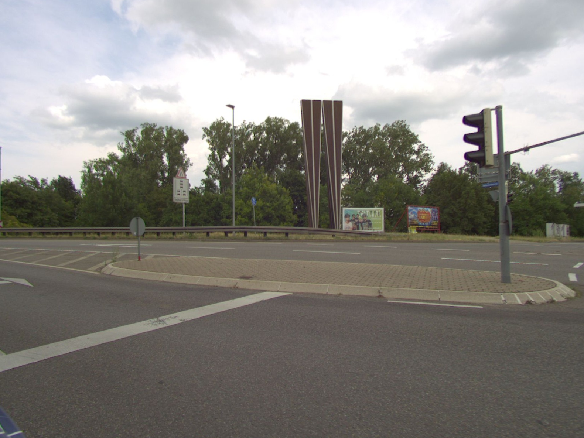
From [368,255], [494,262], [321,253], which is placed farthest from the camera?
[321,253]

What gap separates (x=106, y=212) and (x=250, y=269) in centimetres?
5974

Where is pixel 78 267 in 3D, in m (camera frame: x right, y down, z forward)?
(-6.41, 1.42, 10.79)

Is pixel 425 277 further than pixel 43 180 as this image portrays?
No

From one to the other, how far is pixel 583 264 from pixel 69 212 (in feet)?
247

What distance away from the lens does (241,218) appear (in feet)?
211

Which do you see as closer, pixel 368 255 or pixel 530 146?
pixel 368 255

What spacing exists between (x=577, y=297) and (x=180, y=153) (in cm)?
7571

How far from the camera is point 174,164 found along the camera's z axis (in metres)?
78.7

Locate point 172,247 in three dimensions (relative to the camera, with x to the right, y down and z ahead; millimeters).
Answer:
(-5934, 1400, 18035)

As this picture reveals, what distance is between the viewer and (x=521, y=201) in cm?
6983

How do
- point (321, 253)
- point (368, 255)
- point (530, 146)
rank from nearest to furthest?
1. point (368, 255)
2. point (321, 253)
3. point (530, 146)

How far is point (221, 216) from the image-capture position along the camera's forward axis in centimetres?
6889

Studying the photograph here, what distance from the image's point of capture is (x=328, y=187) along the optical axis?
112 ft

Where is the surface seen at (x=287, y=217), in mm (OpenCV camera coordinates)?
(-851, -213, 64206)

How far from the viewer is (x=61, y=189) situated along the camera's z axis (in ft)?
234

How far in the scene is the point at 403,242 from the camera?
19693 mm

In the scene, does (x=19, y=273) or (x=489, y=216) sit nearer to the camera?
(x=19, y=273)

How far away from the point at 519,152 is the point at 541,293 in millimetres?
18736

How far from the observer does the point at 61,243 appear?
72.7 ft

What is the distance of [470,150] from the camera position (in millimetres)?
7649

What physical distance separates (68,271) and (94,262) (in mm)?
1924

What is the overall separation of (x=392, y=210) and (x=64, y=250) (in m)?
57.4
